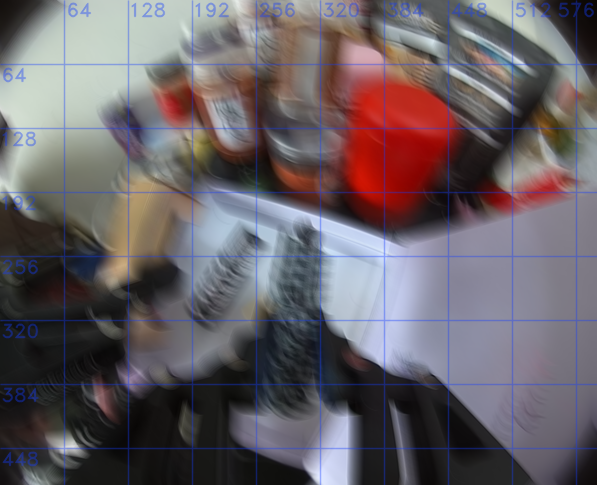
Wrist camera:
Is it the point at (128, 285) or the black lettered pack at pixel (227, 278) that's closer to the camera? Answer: the point at (128, 285)
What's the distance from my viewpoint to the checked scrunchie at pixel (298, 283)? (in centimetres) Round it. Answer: approx. 11cm
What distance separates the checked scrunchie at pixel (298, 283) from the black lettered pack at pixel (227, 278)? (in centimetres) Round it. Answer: approx. 15cm
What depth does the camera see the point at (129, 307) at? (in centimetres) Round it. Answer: approx. 8cm
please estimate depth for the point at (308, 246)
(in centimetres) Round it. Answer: approx. 11cm
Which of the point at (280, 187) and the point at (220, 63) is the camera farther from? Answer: the point at (280, 187)
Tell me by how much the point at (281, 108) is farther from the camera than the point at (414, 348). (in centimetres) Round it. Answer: approx. 5cm
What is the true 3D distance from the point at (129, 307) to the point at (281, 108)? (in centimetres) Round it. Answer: approx. 19cm
